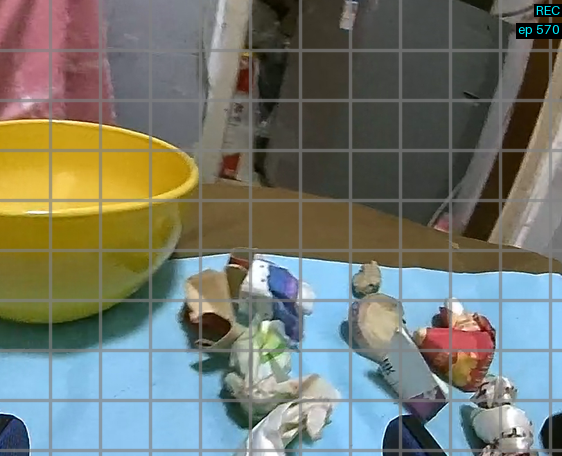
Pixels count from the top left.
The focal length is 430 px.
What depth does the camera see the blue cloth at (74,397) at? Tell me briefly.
Estimated at 134 millimetres.
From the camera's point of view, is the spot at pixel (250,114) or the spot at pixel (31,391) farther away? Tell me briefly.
Farther: the spot at pixel (250,114)
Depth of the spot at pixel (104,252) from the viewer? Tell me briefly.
The spot at pixel (104,252) sits about 140 millimetres away.
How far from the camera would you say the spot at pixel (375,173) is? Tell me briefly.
The camera is 1189 millimetres from the spot at pixel (375,173).
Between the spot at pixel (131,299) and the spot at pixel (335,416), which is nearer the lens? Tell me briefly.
Pretty sure it's the spot at pixel (335,416).
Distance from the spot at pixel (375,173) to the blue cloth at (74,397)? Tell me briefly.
Somewhere around 1132 millimetres.
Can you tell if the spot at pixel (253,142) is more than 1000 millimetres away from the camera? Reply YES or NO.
YES
